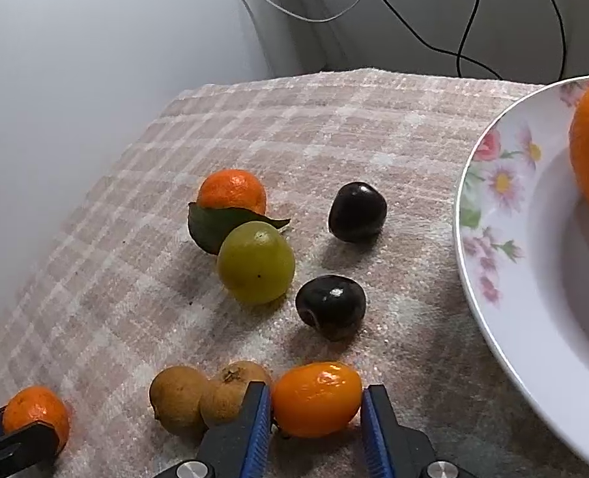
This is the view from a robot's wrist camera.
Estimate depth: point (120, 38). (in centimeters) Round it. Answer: 39cm
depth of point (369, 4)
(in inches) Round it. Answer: 19in
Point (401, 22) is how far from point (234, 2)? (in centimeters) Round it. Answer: 23cm
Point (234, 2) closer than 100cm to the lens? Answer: yes
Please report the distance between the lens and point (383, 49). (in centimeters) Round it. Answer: 54cm
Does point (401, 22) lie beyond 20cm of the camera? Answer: yes
